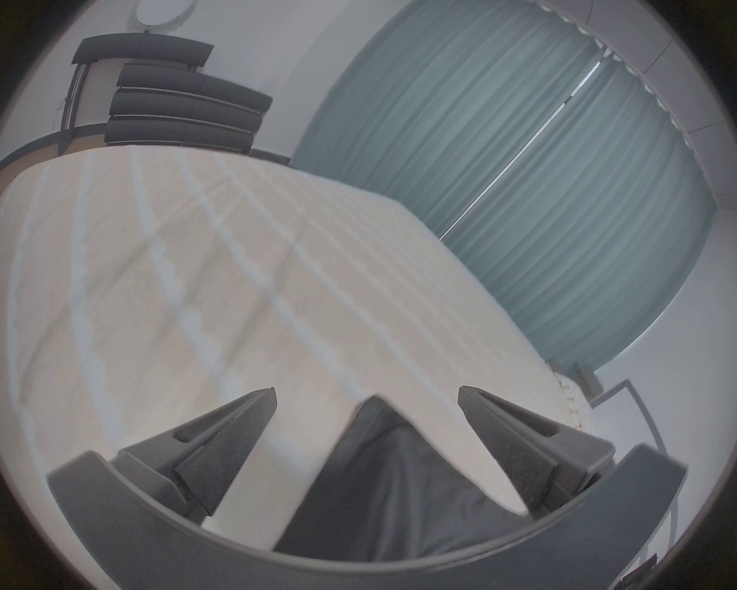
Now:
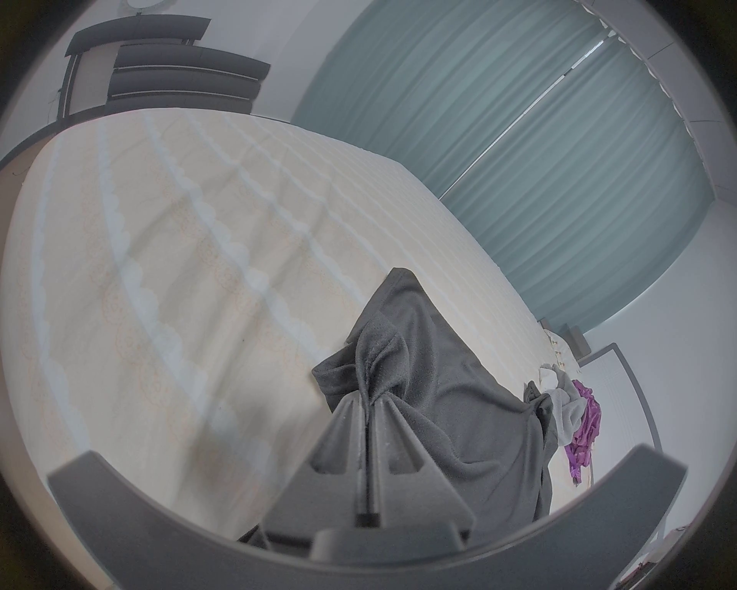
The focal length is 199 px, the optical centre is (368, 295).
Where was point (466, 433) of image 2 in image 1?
out of view
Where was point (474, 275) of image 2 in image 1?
[483, 341]
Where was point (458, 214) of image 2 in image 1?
[460, 253]
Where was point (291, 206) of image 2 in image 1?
[209, 304]
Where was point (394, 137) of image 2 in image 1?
[393, 175]
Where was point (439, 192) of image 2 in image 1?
[441, 231]
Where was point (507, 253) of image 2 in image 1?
[513, 292]
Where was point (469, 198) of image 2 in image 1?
[472, 236]
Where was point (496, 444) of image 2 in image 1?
out of view
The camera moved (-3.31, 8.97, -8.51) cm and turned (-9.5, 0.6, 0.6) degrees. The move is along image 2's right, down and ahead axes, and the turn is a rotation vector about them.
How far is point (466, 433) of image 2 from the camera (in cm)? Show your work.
In image 1: out of view, so can't triangulate
Depth by eye ≈ 16.6 cm
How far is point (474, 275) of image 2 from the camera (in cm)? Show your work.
In image 1: (483, 341)
Lens distortion: too large to triangulate
Depth by eye ≈ 52.9 cm
